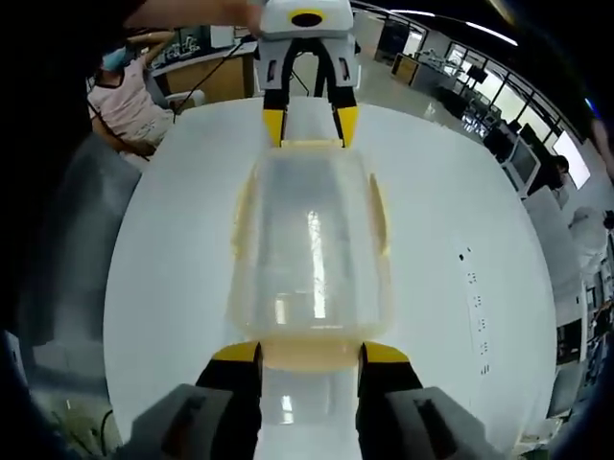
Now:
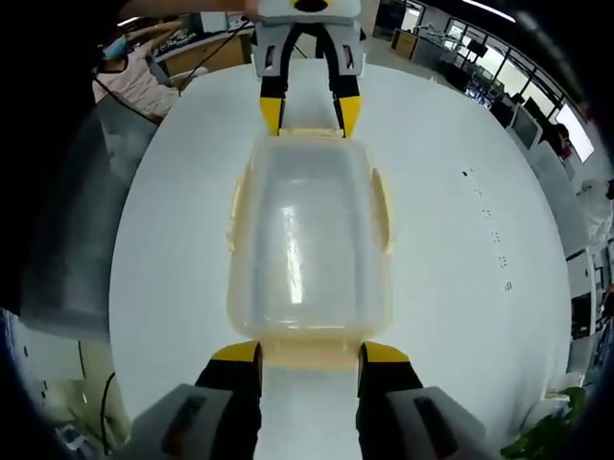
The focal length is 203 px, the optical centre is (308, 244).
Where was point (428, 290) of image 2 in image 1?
hidden
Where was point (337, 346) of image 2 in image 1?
moved
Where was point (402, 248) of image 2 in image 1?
hidden
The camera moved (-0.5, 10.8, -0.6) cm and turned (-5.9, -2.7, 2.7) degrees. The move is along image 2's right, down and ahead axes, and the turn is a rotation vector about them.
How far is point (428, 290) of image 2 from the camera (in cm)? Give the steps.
In image 1: hidden, so can't triangulate
Estimated depth ≈ 19.8 cm
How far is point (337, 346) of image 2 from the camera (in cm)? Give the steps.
In image 1: it moved, so can't triangulate
Estimated depth ≈ 11.3 cm
